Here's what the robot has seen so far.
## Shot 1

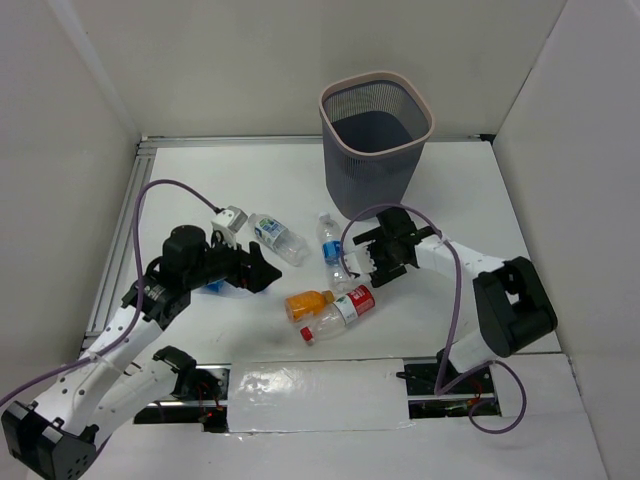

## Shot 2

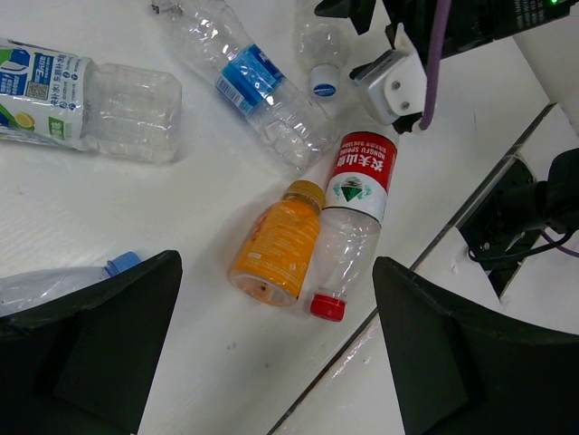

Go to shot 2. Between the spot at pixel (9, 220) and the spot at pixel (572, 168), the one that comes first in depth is the spot at pixel (9, 220).
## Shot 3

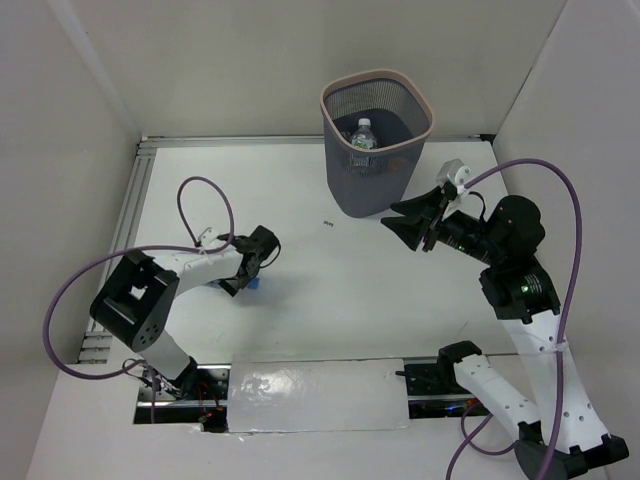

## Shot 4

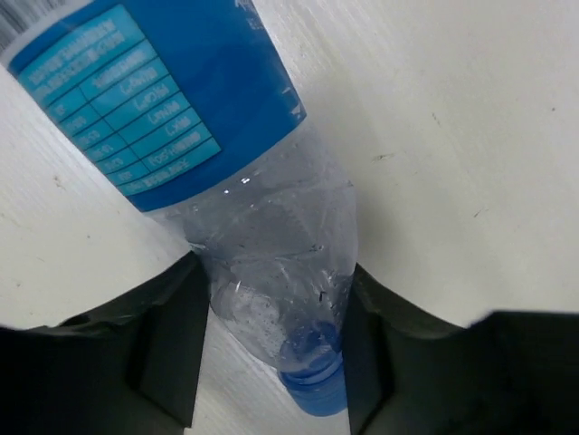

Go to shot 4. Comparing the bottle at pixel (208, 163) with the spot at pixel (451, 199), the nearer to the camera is the bottle at pixel (208, 163).
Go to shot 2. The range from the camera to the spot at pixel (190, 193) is 33.3 cm.
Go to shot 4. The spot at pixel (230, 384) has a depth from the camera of 17.1 cm.
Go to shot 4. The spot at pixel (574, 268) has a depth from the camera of 16.4 cm.
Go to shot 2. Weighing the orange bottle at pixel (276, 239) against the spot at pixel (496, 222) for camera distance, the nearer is the orange bottle at pixel (276, 239).
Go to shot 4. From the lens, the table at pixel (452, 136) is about 14.6 cm away.
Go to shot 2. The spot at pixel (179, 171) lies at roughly 33.3 cm from the camera.
